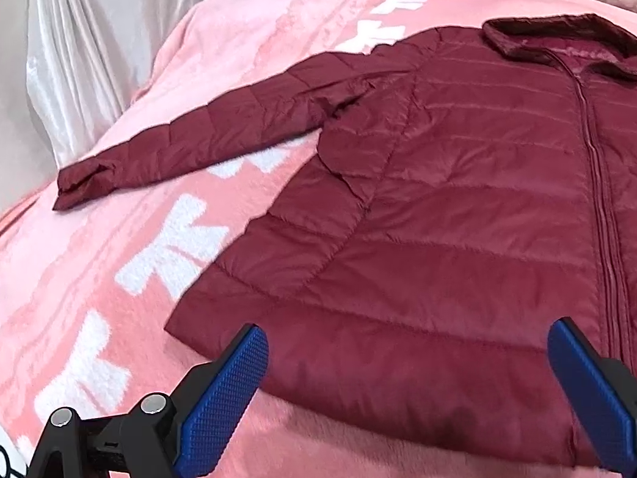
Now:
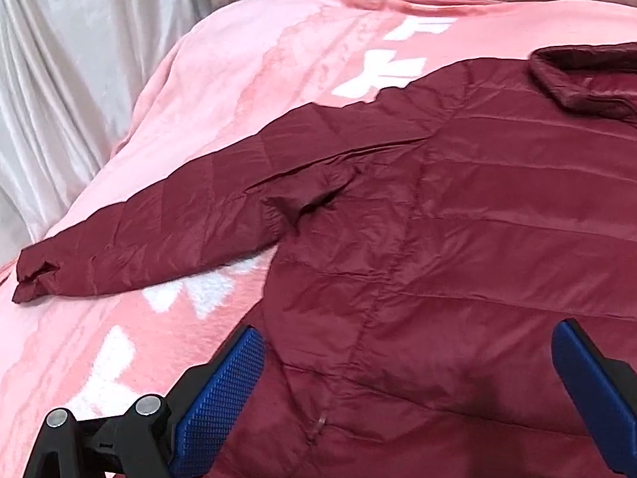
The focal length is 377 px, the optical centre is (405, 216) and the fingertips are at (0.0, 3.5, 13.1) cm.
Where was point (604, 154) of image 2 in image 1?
[533, 82]
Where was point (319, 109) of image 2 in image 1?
[334, 54]
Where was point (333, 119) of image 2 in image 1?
[346, 59]
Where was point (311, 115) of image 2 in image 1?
[329, 57]
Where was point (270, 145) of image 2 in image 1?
[300, 75]
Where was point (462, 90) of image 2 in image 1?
[435, 45]
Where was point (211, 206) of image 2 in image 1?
[263, 110]
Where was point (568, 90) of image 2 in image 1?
[508, 45]
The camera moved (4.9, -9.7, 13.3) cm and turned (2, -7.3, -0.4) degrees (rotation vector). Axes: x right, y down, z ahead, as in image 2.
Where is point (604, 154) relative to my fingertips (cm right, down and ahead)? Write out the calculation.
In image 1: (533, 82)
Lens distortion: too large to triangulate
Depth ≈ 24.8 cm
Right of the camera ≈ 14.8 cm
Down from the camera ≈ -4.6 cm
From the fingertips = (right, down, depth) - fingertips = (14.8, -4.6, 24.8) - (0.0, 3.5, 13.1) = (14.8, -8.1, 11.7) cm
Between the fingers? no
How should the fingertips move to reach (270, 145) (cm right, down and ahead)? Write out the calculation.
In image 1: (300, 75)
Lens distortion: large, but it has little effect on this depth
With the camera's turn undone = (300, 75) rotated by (-2, 7.3, 0.4) degrees = (352, 93)
Shift in x = 352 - 270 = 82 px
Pixels from centre = 352 - 405 = -53 px
Depth = (focal length · move right - pixels from centre · move ahead) / shift = (377 · 4.9 - (-53) · 13.3) / 82 = (1847.3 - (-704.9)) / 82 = 2552.2 / 82 = 31.1 cm
Right of the camera ≈ -11.8 cm
Down from the camera ≈ -6.2 cm
From the fingertips = (right, down, depth) - fingertips = (-11.8, -6.2, 31.1) - (0.0, 3.5, 13.1) = (-11.8, -9.7, 18.0) cm
Between the fingers? no
